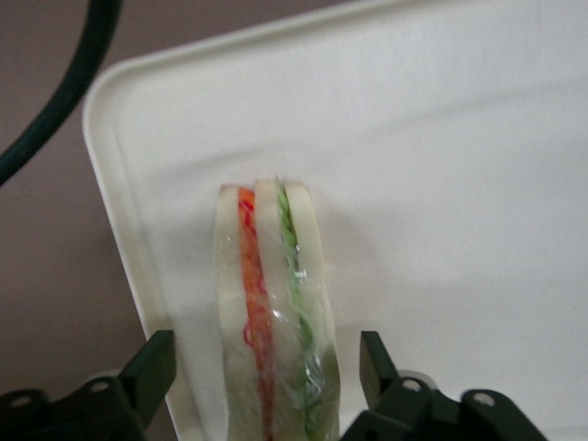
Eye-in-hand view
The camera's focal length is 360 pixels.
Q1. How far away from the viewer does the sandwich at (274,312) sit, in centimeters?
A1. 14.2 centimeters

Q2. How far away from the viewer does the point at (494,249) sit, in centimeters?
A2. 19.1 centimeters

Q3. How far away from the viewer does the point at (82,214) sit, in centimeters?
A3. 21.0 centimeters

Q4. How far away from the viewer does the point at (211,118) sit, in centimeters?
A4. 18.8 centimeters

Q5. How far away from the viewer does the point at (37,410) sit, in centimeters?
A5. 9.9 centimeters

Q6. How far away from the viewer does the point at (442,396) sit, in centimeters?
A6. 11.1 centimeters

